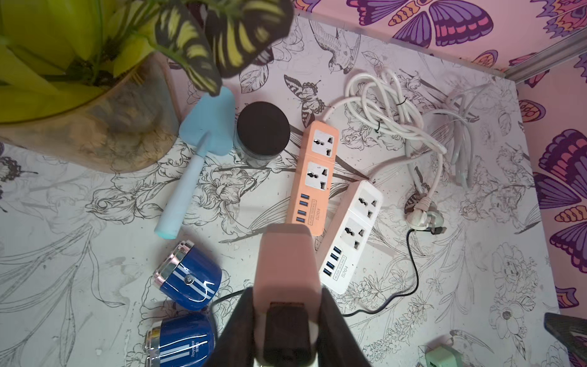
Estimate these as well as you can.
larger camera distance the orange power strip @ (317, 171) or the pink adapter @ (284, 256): The orange power strip.
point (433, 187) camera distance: 39.0 cm.
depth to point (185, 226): 27.5 cm.
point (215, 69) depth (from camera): 10.4 cm.
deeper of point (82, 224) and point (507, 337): Point (507, 337).
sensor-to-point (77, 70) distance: 13.7 cm.
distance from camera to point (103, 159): 20.9 cm.
